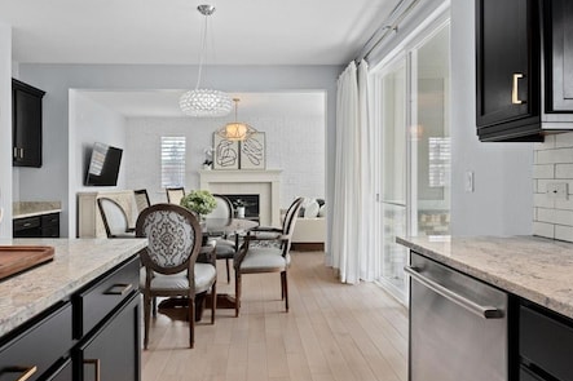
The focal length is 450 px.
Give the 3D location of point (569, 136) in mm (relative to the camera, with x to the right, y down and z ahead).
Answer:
(1126, -219, 1885)

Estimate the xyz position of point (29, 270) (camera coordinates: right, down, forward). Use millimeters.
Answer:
(-779, 242, 1335)

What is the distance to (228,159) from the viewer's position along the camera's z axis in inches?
355

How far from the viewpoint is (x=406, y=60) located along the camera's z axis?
4.08 metres

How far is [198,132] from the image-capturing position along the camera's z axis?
356 inches

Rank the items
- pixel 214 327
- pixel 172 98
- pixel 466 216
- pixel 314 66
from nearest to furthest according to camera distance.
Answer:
pixel 466 216 → pixel 214 327 → pixel 314 66 → pixel 172 98

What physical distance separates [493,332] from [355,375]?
1552 mm

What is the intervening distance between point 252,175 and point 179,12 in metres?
5.05

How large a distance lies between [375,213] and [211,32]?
2.56 metres

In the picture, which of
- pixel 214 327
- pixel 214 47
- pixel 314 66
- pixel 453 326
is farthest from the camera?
pixel 314 66

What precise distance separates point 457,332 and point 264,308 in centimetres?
268

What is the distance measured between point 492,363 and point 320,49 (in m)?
4.08

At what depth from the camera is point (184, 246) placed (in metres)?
3.10

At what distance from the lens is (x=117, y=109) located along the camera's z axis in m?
8.18

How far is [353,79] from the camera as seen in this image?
4.84 metres

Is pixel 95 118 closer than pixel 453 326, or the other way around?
pixel 453 326

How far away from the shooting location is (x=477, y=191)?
257cm

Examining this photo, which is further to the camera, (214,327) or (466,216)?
(214,327)

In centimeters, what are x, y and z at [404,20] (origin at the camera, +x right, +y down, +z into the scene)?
(94, -138, 370)

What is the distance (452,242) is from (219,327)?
7.16ft

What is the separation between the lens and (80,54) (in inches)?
193

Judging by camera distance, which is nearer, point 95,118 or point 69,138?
point 69,138

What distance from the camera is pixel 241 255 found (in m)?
3.82
